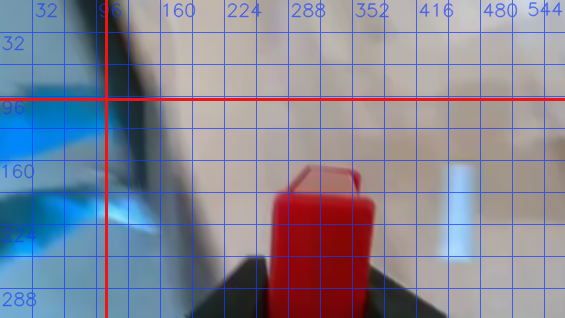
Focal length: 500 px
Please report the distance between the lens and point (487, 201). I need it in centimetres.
About 22.2 centimetres.

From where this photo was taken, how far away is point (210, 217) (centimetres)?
About 26.8 centimetres.

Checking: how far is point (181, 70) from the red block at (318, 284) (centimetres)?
About 20.4 centimetres, straight-line.

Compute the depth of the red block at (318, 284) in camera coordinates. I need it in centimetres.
I'd say 8.2 centimetres.

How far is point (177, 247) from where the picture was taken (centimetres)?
Maybe 27.5 centimetres.

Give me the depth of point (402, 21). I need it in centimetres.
It's 22.7 centimetres away.

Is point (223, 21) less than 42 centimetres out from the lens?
Yep

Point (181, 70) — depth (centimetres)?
It's about 26.5 centimetres away.

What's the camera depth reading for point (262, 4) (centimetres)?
Point (262, 4) sits about 24.7 centimetres away.

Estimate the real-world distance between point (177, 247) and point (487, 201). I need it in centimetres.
Around 15.9 centimetres, point to point.

